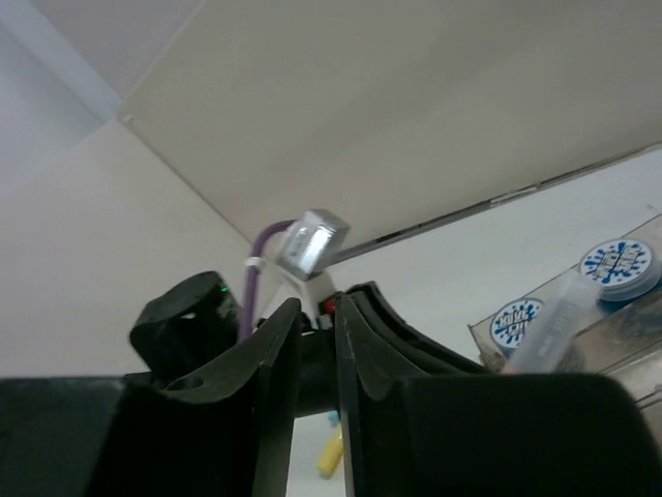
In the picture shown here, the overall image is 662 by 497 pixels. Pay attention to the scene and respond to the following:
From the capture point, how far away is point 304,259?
260 millimetres

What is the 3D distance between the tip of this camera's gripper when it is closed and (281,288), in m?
0.985

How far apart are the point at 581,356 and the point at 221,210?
34.79 inches

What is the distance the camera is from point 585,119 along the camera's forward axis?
59.6 centimetres

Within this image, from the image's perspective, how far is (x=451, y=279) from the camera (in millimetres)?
646

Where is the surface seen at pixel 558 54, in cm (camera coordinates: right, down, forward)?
(30.8, -27.0, 55.4)

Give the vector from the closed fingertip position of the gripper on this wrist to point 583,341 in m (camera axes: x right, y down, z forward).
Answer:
(0.233, 0.062, 0.218)

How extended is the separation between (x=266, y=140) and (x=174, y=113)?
0.224 m

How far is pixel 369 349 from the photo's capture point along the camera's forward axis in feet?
0.307

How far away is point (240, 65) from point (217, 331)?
2.076 ft

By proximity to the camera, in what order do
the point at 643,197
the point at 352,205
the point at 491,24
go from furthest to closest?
the point at 352,205, the point at 491,24, the point at 643,197

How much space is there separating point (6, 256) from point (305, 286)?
29.57 inches

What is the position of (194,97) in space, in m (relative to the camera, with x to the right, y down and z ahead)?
(-0.285, -0.317, 0.839)

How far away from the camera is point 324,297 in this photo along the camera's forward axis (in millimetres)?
276

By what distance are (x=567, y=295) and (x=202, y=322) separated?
0.755ft

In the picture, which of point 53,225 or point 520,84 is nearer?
point 520,84

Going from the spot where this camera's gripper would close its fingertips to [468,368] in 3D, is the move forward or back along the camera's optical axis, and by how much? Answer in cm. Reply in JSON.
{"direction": "forward", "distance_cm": 12.5}

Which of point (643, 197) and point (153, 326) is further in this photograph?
point (643, 197)

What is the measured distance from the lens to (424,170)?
0.759 metres

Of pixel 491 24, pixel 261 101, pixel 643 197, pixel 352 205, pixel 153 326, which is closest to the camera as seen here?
pixel 153 326

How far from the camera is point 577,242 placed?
1.717ft

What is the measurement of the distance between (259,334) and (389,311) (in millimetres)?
191

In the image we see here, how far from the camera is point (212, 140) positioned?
0.904 metres

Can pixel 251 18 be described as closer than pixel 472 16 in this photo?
No

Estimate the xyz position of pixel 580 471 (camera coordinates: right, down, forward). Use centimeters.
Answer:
(1.8, 1.6, 2.9)

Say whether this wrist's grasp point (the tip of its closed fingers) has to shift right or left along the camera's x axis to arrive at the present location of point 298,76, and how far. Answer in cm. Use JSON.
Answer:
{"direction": "left", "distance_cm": 5.6}

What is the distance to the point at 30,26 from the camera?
87.7 centimetres
